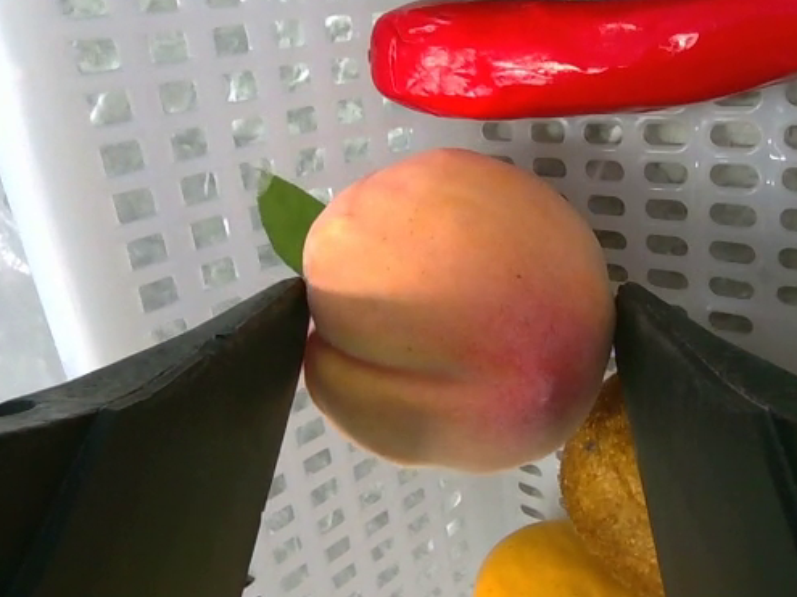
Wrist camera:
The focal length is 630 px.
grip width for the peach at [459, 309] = 2.5 inches
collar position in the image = Not found
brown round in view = Yep
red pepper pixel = [677, 36]
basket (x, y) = [161, 76]
